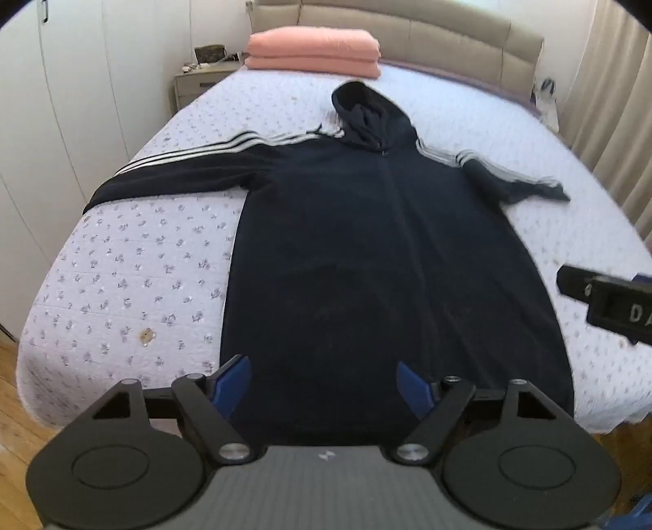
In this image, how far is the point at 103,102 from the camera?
3.008 feet

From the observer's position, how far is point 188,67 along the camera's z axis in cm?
148.5

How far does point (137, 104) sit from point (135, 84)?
11.5 centimetres

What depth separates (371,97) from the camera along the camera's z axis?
0.753 meters

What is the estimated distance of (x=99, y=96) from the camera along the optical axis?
2.870ft

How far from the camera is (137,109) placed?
117.3cm

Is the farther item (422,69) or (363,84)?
(422,69)

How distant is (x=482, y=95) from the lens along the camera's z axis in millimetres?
1014

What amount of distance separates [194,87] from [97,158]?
877 millimetres

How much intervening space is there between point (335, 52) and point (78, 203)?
1.257 meters

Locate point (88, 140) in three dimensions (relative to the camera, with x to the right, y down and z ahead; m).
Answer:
(-0.988, -0.622, 0.900)

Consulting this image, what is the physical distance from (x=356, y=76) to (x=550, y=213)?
1.070 metres

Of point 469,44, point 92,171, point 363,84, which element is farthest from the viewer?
point 469,44

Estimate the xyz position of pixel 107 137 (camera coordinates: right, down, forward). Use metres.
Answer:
(-0.980, -0.682, 1.020)

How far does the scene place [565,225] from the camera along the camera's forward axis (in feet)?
1.382

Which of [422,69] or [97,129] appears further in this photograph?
[422,69]

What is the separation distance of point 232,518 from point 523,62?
7.804 feet

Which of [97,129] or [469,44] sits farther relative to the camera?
[469,44]

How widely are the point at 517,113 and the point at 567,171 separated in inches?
19.69

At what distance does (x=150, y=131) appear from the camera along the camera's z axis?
4.388ft

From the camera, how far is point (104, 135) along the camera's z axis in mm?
998

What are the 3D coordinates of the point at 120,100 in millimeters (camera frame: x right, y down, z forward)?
(-965, -889, 1025)

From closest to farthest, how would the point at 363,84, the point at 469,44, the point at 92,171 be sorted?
the point at 363,84, the point at 92,171, the point at 469,44
